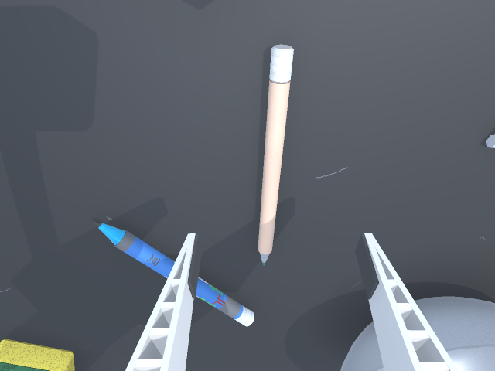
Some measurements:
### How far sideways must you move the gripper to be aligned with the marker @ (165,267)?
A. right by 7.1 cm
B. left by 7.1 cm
B. left by 7.1 cm

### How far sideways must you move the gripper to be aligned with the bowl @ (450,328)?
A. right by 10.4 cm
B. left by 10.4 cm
A. right by 10.4 cm

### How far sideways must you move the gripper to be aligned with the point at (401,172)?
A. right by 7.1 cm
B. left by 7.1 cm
A. right by 7.1 cm

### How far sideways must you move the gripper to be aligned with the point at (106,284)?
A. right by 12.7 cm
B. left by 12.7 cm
B. left by 12.7 cm

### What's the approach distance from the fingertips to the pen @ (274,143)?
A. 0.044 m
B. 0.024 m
A. 0.044 m

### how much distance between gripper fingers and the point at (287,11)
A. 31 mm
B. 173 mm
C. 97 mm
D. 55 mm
C. 97 mm

